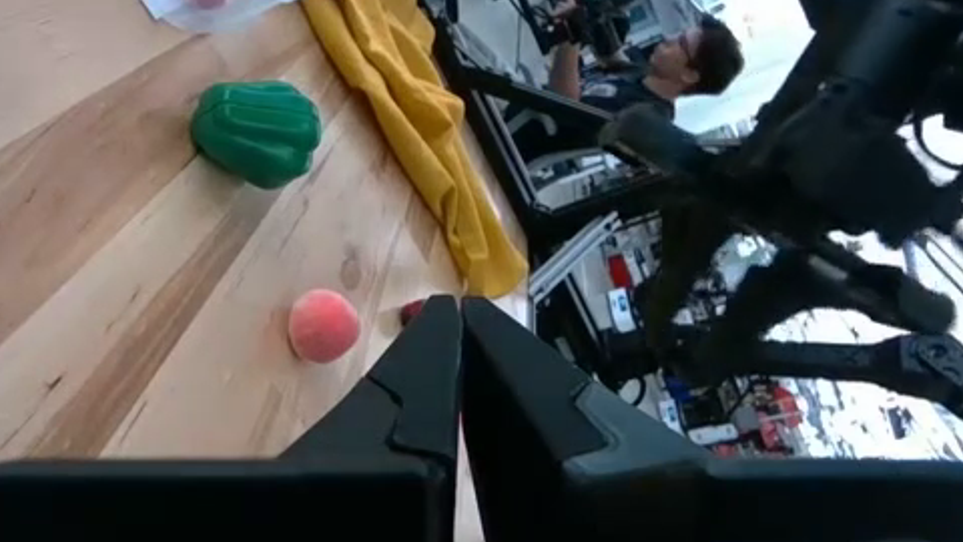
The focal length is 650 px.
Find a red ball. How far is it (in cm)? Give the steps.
Pixel: (322, 320)
Edges: (324, 290), (324, 362)
Apparent size = 362 − 290 = 72 px
True size ≈ 3.4 cm
Depth = focal length × true size ÷ apparent size = 650 × 3.4 ÷ 72 = 30.7 cm
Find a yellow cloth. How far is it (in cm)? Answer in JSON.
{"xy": [372, 27], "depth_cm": 50.2}
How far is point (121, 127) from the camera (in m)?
0.25
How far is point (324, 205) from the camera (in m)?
0.38
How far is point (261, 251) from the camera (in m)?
0.31
